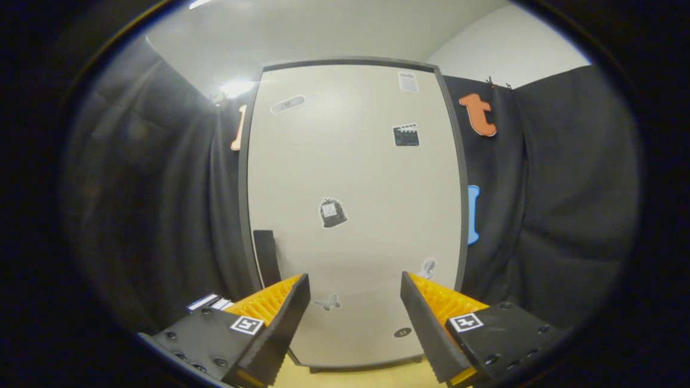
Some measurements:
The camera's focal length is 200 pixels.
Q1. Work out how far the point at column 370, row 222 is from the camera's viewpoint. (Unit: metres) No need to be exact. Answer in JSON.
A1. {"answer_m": 0.28}

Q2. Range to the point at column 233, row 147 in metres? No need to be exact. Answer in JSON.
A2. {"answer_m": 0.87}

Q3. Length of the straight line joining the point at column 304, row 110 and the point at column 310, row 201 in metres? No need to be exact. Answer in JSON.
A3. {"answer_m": 0.16}

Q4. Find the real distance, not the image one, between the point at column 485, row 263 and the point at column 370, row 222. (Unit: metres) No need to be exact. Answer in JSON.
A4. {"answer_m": 0.86}

